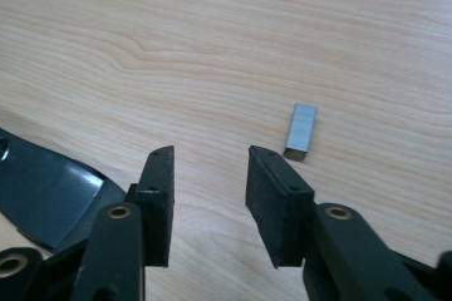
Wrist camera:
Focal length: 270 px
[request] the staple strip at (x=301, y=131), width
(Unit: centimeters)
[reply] 1.3 centimeters or so.
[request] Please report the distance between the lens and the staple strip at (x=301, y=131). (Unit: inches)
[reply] Roughly 6.3 inches from the viewpoint.
